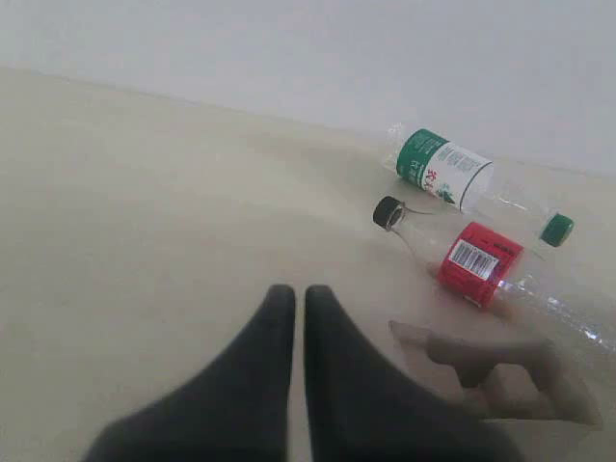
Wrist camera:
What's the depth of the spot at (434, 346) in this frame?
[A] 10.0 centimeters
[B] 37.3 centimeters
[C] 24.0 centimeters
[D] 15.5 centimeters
[B] 37.3 centimeters
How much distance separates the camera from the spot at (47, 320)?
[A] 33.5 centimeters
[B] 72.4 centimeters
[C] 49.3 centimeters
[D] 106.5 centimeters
[A] 33.5 centimeters
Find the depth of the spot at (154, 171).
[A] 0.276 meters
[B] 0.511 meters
[B] 0.511 meters
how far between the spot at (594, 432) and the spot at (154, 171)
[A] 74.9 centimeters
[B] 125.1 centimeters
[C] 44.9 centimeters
[C] 44.9 centimeters
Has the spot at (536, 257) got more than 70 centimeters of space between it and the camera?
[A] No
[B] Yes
[A] No
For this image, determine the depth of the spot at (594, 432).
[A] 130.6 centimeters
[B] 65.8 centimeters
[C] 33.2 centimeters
[C] 33.2 centimeters
